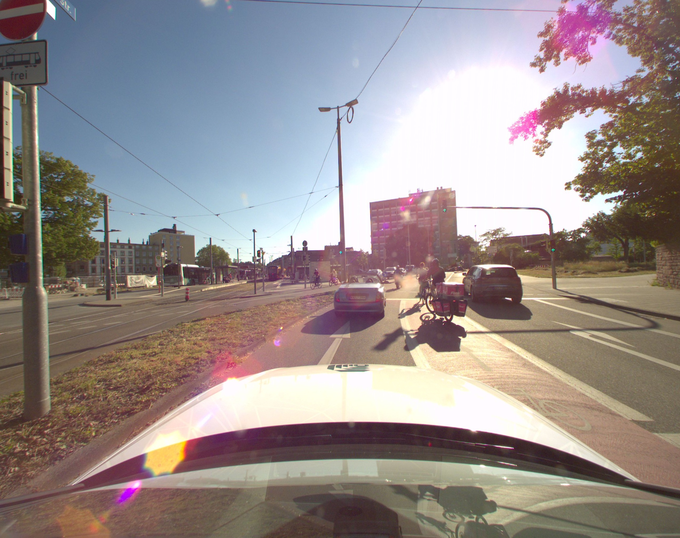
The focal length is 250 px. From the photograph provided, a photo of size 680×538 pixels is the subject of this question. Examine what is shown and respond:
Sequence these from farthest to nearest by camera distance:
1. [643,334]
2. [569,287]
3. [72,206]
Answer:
[72,206]
[569,287]
[643,334]

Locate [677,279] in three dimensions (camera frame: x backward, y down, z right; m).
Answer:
(-12.74, 0.58, 16.65)

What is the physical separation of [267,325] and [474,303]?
867cm

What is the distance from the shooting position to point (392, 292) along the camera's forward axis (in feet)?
53.0

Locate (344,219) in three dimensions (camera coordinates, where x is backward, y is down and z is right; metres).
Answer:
(-16.51, -3.08, -0.02)

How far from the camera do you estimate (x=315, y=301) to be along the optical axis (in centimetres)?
1133

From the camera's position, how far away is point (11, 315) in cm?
1260

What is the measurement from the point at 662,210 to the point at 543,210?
5325mm

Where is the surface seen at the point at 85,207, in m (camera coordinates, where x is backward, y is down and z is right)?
(-43.08, -10.07, -43.86)

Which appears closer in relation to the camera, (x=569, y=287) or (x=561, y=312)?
(x=561, y=312)

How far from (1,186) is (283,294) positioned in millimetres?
15569

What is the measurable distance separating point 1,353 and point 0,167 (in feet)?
20.1

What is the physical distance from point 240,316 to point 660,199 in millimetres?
19448

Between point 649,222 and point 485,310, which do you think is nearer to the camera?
point 485,310

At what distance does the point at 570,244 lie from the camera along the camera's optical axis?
7419 cm

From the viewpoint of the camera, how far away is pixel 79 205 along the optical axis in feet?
138

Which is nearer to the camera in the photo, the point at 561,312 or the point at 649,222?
the point at 561,312

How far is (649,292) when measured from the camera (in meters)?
11.9

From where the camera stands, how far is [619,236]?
548 inches

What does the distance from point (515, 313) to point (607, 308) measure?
3917 mm

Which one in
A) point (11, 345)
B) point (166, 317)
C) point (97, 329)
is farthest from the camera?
point (166, 317)

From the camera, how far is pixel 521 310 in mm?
8793

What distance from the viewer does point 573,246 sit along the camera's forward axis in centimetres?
7552
